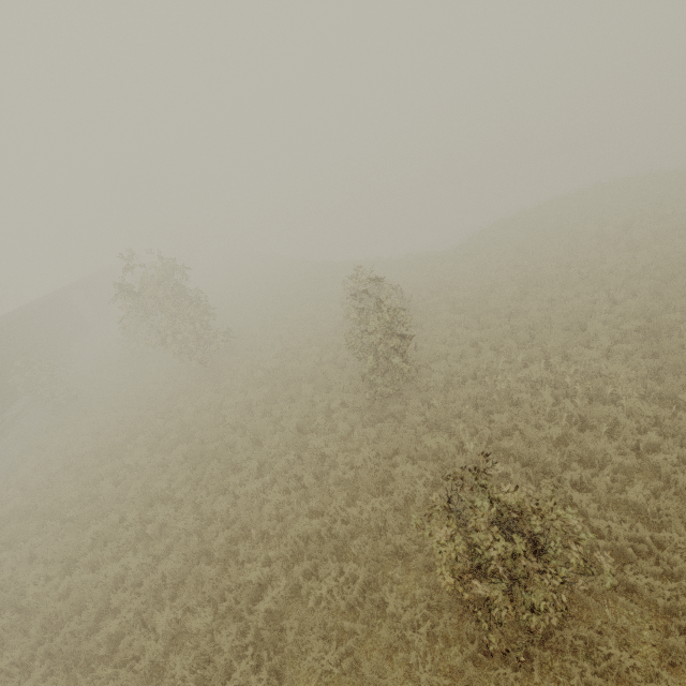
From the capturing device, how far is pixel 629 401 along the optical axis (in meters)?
8.29

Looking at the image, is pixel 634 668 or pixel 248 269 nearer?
pixel 634 668

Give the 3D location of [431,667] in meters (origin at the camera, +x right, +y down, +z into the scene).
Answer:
(1.41, 5.17, 5.47)

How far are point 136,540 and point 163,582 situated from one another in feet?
7.35

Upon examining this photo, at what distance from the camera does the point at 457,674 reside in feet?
17.9

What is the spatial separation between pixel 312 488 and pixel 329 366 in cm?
550

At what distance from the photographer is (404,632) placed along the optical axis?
18.8ft

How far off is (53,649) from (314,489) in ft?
21.0

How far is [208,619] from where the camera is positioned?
6.86 meters

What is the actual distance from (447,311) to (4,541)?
18.4 metres

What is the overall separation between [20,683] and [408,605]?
27.1ft

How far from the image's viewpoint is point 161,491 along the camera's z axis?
11008 millimetres

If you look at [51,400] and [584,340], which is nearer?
[584,340]

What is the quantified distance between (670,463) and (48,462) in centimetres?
2091

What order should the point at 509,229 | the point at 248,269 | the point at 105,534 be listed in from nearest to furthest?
the point at 105,534 < the point at 509,229 < the point at 248,269

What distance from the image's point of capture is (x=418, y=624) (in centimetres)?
617

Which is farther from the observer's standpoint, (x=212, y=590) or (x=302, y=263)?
(x=302, y=263)

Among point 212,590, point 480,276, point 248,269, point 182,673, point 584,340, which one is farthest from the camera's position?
point 248,269

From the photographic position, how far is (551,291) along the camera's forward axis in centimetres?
1512
